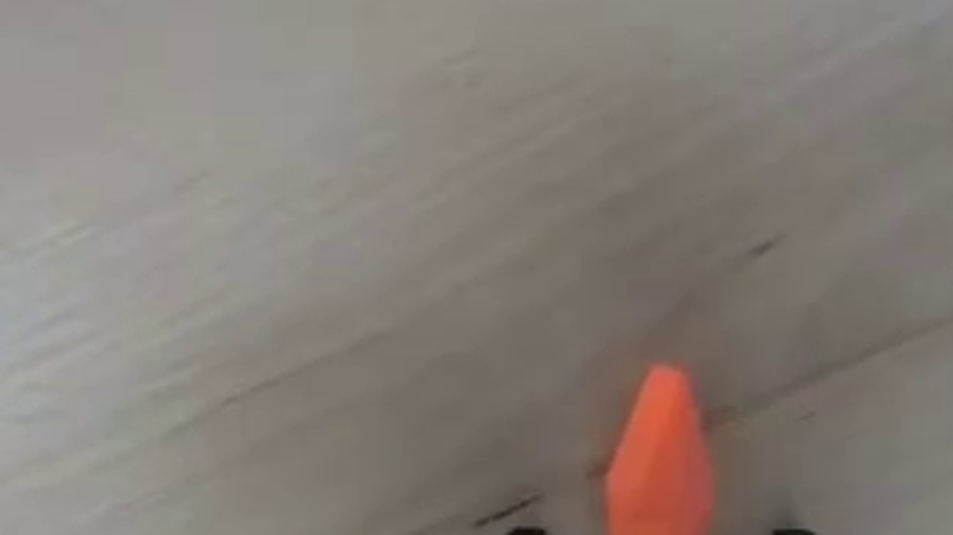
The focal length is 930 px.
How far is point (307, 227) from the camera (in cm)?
10.6
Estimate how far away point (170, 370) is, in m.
0.109
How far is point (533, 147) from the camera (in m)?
0.104
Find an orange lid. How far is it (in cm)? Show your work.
Location: (659, 479)
Endpoints: (608, 486), (711, 486)
Apparent size = 711 - 608 = 103 px
Actual size ~ 1.2 cm
Depth = focal length * actual size / apparent size = 930 * 1.2 / 103 = 10.8 cm
